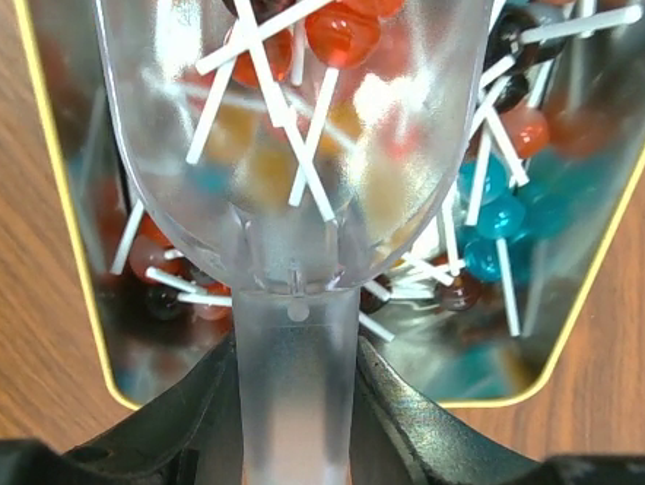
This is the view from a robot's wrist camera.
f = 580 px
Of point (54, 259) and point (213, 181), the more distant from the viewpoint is point (54, 259).
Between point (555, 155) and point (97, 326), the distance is 4.8 inches.
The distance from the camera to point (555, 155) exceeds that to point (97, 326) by 1.0 inches.
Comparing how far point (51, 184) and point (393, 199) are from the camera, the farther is point (51, 184).
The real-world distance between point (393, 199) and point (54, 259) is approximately 4.8 inches.
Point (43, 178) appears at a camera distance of 6.4 inches.
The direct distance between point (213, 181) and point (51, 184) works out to 3.4 inches.
